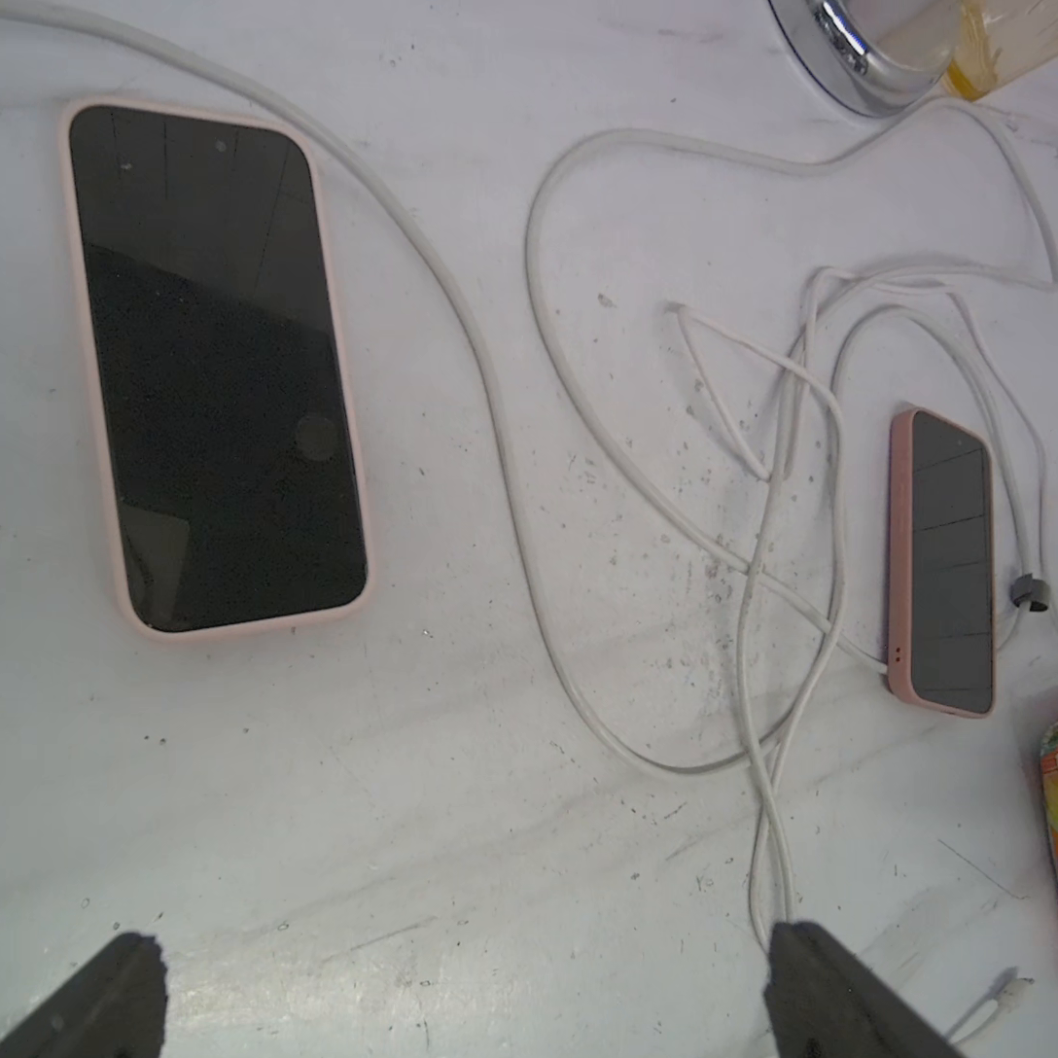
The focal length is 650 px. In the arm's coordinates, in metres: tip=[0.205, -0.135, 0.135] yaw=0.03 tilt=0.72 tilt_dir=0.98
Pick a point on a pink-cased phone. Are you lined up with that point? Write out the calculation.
Pink-cased phone: at (134, 104)
Where the gripper would land, going straight down: (260, 791)
Gap right in the picture ≈ -0.043 m
Gap up in the picture ≈ 0.190 m
Picture right, in the arm's axes = (cos(yaw), sin(yaw)) = (cos(0.03), sin(0.03)) = (1.000, 0.030)
Picture up, in the arm's axes = (-sin(yaw), cos(yaw)) = (-0.030, 1.000)
Move = gap right × picture right + gap up × picture up = -0.043 × (1.000, 0.030) + 0.190 × (-0.030, 1.000) = (-0.049, 0.189) m
New position = tip + move = (0.205, -0.135) + (-0.049, 0.189) = (0.156, 0.054) m
Length of the move = √((-0.049)² + 0.189²) = 0.195 m
Lined up (within 0.02 m)? 0.195 ≥ 0.02, so no
